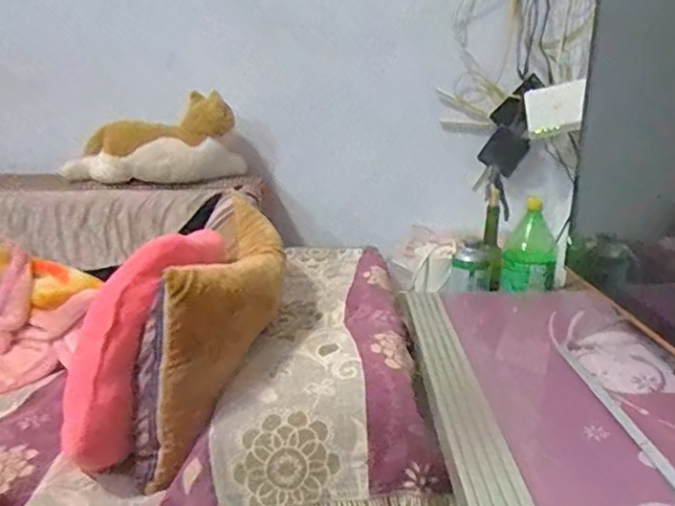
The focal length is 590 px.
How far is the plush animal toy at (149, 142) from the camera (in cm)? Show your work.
Edge pixels: (59, 174), (230, 145)
Physical size ≈ 38.3 cm
Size in pixels = √((230 − 59)² + (174 − 145)²) = 173 px
Distance from the camera = focal length × physical size ÷ size in pixels = 590 × 38.3 ÷ 173 = 130.6 cm
